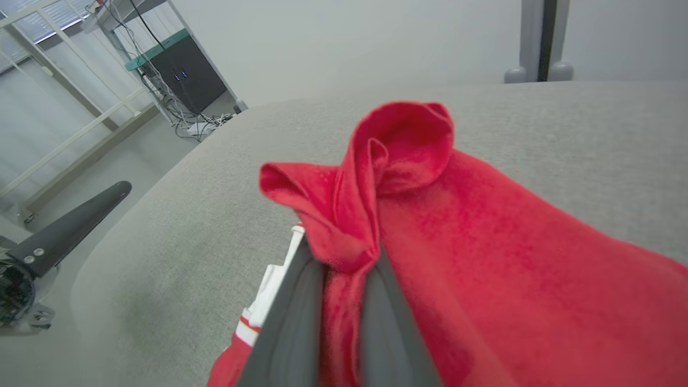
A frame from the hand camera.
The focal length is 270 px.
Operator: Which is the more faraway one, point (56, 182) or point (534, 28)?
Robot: point (56, 182)
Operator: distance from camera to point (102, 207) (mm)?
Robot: 189 mm
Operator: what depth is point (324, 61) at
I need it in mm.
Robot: 736 mm
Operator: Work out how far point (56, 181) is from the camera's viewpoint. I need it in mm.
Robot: 1402 mm
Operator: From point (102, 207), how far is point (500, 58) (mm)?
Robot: 657 mm
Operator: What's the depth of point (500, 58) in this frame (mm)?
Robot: 522 mm
